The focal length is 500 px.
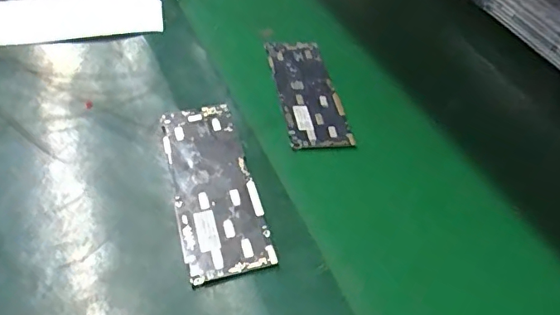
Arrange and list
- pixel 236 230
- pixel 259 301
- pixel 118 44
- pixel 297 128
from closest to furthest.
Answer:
pixel 259 301 < pixel 236 230 < pixel 297 128 < pixel 118 44

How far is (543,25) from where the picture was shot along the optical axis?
16.84 inches

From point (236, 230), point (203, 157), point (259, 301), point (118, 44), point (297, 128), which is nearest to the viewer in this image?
point (259, 301)

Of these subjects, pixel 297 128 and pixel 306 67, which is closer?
pixel 297 128

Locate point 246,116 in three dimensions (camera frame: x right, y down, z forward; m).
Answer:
(-0.023, -0.028, 0.339)

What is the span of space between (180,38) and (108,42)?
0.180ft

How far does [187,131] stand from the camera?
320mm

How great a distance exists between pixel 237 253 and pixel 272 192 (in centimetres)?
4.7

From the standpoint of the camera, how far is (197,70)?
370mm

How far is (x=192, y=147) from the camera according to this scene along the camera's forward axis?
30.8cm

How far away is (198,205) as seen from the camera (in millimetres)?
279

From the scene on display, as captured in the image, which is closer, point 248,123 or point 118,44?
point 248,123

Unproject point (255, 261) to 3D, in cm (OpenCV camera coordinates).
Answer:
(-1.2, 5.2, 25.3)

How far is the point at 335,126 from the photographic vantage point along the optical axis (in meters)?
0.348

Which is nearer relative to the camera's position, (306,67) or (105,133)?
(105,133)

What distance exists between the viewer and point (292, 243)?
0.266 meters

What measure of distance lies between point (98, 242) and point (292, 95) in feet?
0.546

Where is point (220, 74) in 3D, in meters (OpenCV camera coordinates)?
(-0.044, -0.061, 0.370)

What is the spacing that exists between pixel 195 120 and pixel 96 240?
0.096 meters

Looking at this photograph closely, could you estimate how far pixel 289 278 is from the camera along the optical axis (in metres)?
0.252

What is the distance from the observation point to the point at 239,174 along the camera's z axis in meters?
0.294

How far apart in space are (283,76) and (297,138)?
69mm
